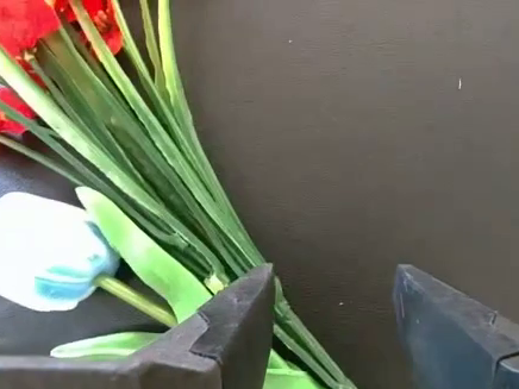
Prompt: Is the target, the blossom at x=30, y=248, left or right of where the fingers are? Use a full sentence.
Response: With the gripper as reference, the blossom at x=30, y=248 sits to the left.

Prompt: how far left or right do the fingers have to go to be in line with the stem at x=106, y=281
Roughly is fine. Use a full sentence.
Response: The horizontal offset in the image from the tool tip to the stem at x=106, y=281 is 3 in to the left.

